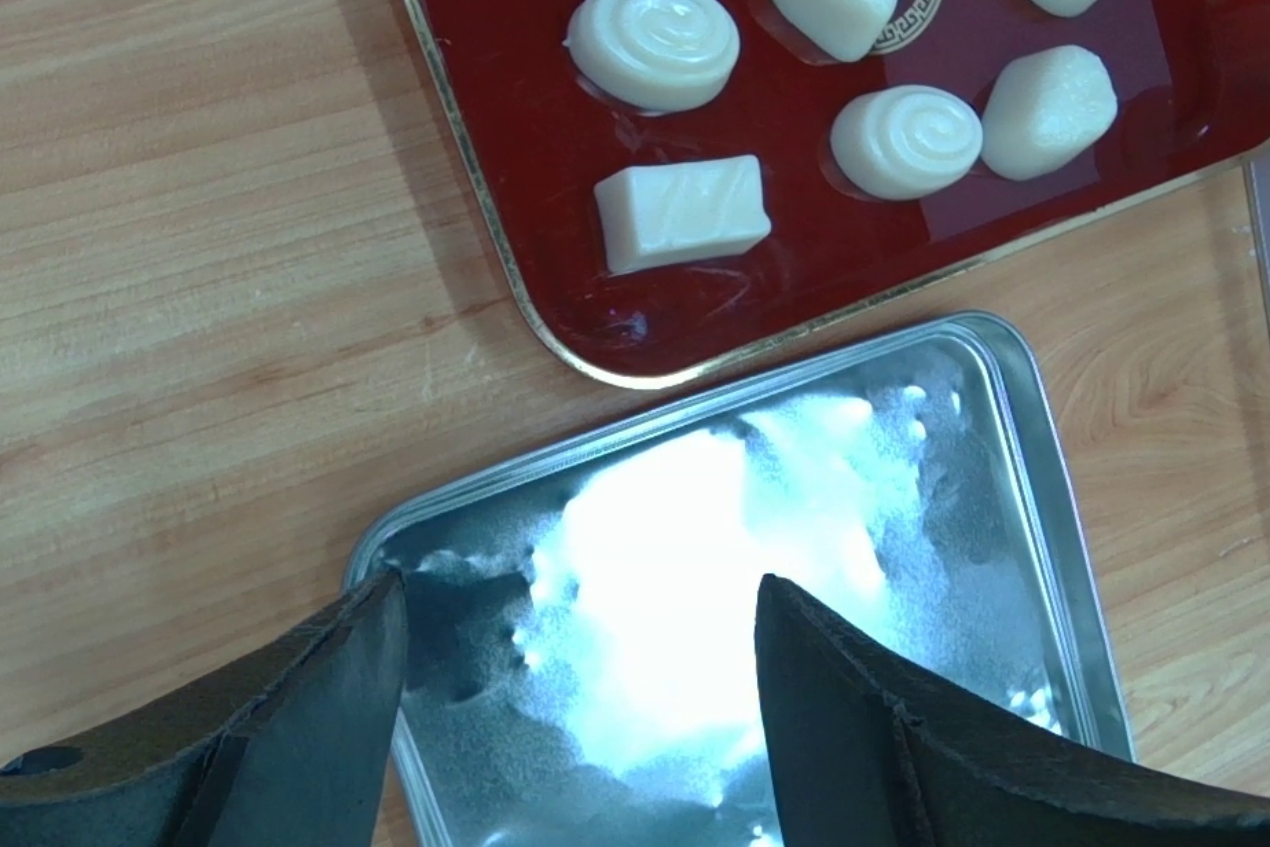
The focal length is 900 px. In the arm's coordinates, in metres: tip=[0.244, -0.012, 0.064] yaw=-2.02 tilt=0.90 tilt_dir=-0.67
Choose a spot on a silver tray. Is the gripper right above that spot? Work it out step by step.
Silver tray: pixel (855, 472)
Spot straight below the gripper: (513, 571)
Error right in the image ~ 0.090 m
Error up in the image ~ 0.025 m
Image right, in the arm's axes = (cos(yaw), sin(yaw)) = (cos(-2.02), sin(-2.02)) = (-0.434, -0.901)
Image up, in the arm's axes = (-sin(yaw), cos(yaw)) = (0.901, -0.434)
Move = error right * image right + error up * image up = 0.090 * (-0.434, -0.901) + 0.025 * (0.901, -0.434) = (-0.017, -0.092) m
Goal = tip + move = (0.244, -0.012) + (-0.017, -0.092) = (0.227, -0.104) m
Length of the move = sqrt((-0.017)**2 + (-0.092)**2) = 0.094 m
Lined up (within 0.02 m)? 0.094 >= 0.02, so no
